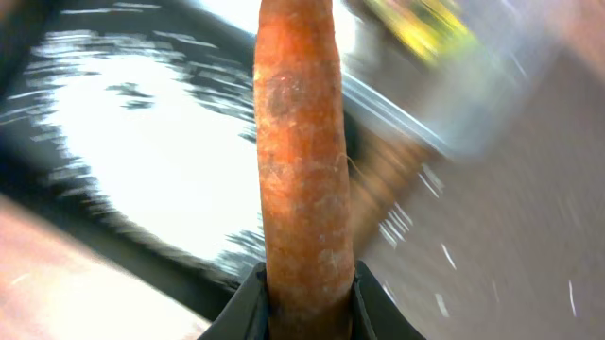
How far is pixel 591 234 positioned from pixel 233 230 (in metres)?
0.34

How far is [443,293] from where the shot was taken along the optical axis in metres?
0.28

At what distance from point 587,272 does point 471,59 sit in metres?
0.24

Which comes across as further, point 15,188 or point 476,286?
point 476,286

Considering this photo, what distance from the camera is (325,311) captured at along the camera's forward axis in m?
0.07

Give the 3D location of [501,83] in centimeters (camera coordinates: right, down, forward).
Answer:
(18.2, -8.1, 28.2)

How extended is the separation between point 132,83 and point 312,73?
0.23 m

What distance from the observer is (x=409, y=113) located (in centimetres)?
27.4

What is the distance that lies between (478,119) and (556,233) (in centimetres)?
13.8

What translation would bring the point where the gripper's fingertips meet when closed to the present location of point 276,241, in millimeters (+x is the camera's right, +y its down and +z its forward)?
(-6, -17, -23)

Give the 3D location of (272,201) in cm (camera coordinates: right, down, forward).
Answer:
(-0.8, 0.7, 7.2)

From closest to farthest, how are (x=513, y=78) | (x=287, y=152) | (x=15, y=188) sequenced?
(x=287, y=152) < (x=15, y=188) < (x=513, y=78)

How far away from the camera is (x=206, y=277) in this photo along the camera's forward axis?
10.26 inches

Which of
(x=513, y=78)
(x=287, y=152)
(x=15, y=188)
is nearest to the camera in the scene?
(x=287, y=152)

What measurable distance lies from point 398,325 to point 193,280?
231 mm

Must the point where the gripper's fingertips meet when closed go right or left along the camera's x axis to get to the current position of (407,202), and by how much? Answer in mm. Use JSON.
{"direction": "right", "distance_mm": 94}

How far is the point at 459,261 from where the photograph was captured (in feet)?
0.94

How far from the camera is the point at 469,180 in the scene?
11.14 inches

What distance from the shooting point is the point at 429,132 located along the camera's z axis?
0.28 m

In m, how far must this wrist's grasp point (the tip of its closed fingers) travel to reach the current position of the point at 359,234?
0.19

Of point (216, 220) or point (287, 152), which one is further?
point (216, 220)

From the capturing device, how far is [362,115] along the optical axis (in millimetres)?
270

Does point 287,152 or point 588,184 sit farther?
point 588,184

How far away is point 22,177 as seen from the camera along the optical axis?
243 millimetres

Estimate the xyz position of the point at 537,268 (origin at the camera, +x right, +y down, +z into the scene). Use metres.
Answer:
(0.225, 0.095, 0.294)

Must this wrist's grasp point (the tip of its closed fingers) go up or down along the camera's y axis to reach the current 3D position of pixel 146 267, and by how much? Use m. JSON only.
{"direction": "down", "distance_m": 0.044}

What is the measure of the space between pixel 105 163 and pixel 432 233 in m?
0.29
